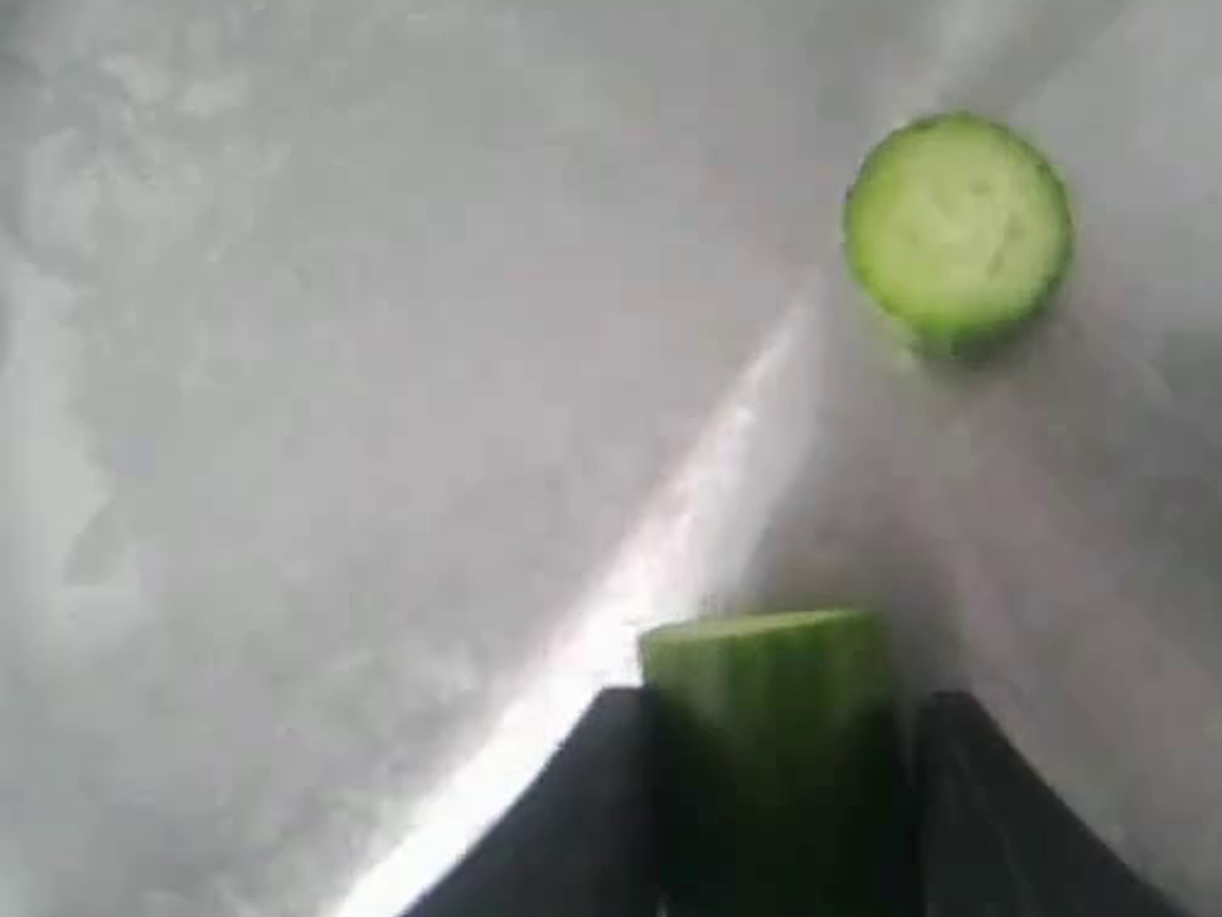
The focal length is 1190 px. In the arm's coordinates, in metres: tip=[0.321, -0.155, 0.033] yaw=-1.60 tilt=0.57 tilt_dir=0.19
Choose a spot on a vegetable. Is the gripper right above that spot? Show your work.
Vegetable: pixel (777, 760)
Going straight down, the gripper lands at: (788, 779)
Gap right in the picture ≈ 0.001 m
Gap up in the picture ≈ 0.003 m
Picture right, in the arm's axes = (cos(yaw), sin(yaw)) = (cos(-1.60), sin(-1.60)) = (-0.029, -1.000)
Picture up, in the arm's axes = (-sin(yaw), cos(yaw)) = (1.000, -0.029)
Move = gap right × picture right + gap up × picture up = 0.001 × (-0.029, -1.000) + 0.003 × (1.000, -0.029) = (0.003, -0.001) m
Goal = tip + move = (0.321, -0.155) + (0.003, -0.001) = (0.324, -0.156) m
Length of the move = √(0.003² + (-0.001)²) = 0.003 m
Lined up (within 0.02 m)? 0.003 < 0.02, so yes
